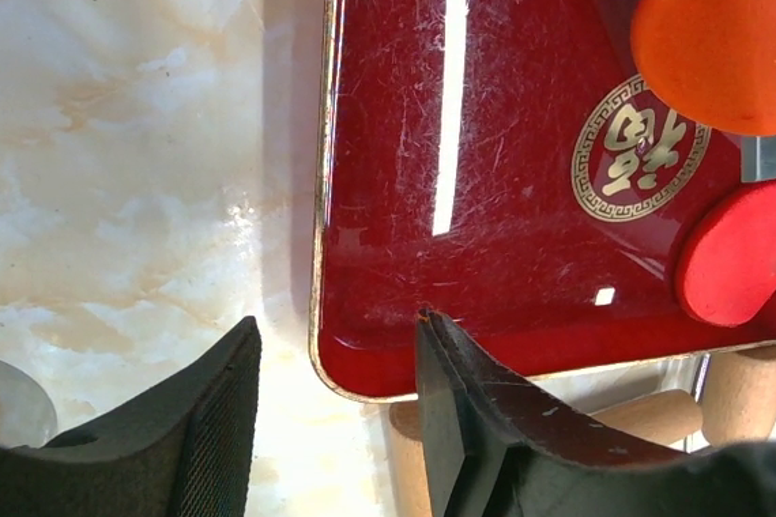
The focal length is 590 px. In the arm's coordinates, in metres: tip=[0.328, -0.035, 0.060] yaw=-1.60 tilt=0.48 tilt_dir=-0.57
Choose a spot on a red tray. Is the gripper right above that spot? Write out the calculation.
Red tray: pixel (482, 225)
Going straight down, the gripper lands at: (314, 263)
Offset right in the image ≈ 0.061 m
Offset up in the image ≈ 0.003 m
Image right, in the arm's axes = (cos(yaw), sin(yaw)) = (cos(-1.60), sin(-1.60)) = (-0.029, -1.000)
Image up, in the arm's axes = (-sin(yaw), cos(yaw)) = (1.000, -0.029)
Move = offset right * image right + offset up * image up = 0.061 * (-0.029, -1.000) + 0.003 * (1.000, -0.029) = (0.001, -0.061) m
Goal = tip + move = (0.328, -0.035) + (0.001, -0.061) = (0.329, -0.096) m
Length of the move = sqrt(0.001^2 + (-0.061)^2) = 0.061 m
Lined up (within 0.02 m)? 0.061 >= 0.02, so no
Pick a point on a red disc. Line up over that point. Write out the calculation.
Red disc: pixel (746, 238)
Going straight down, the gripper lands at: (314, 263)
Offset right in the image ≈ 0.174 m
Offset up in the image ≈ -0.014 m, ignoring height (the point only appears above the landing spot because of the viewpoint)
Image right, in the arm's axes = (cos(yaw), sin(yaw)) = (cos(-1.60), sin(-1.60)) = (-0.029, -1.000)
Image up, in the arm's axes = (-sin(yaw), cos(yaw)) = (1.000, -0.029)
Move = offset right * image right + offset up * image up = 0.174 * (-0.029, -1.000) + (-0.014) * (1.000, -0.029) = (-0.019, -0.174) m
Goal = tip + move = (0.328, -0.035) + (-0.019, -0.174) = (0.309, -0.209) m
Length of the move = sqrt((-0.019)^2 + (-0.174)^2) = 0.175 m
Already lined up (within 0.02 m)? 0.175 >= 0.02, so no
